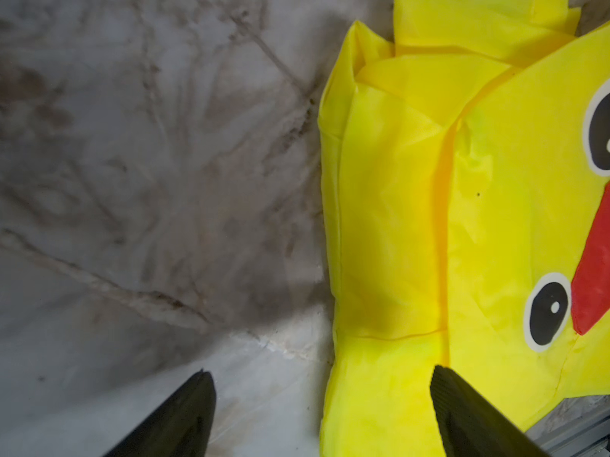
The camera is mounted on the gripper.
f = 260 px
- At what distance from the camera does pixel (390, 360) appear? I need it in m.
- 0.11m
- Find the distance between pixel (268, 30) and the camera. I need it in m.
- 0.09m
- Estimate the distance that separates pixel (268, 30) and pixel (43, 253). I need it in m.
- 0.10m
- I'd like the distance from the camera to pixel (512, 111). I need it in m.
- 0.09m
